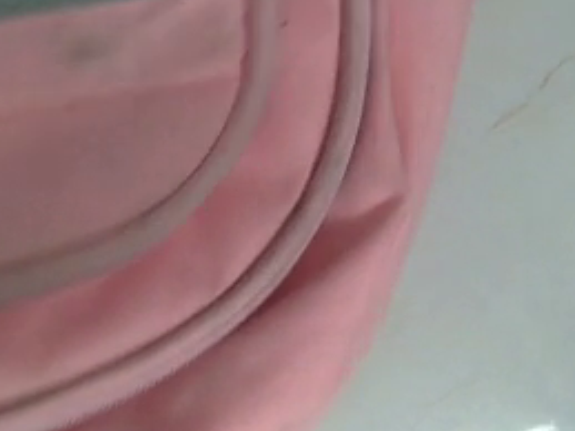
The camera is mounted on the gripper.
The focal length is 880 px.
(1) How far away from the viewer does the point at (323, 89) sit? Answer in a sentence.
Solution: The scene depth at the point at (323, 89) is 18.9 centimeters.
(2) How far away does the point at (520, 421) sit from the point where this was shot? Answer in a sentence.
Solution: The point at (520, 421) is at a depth of 28.1 centimeters.
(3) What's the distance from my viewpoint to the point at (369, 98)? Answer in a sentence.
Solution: From the viewpoint of this photo, the point at (369, 98) is 19.8 centimeters away.
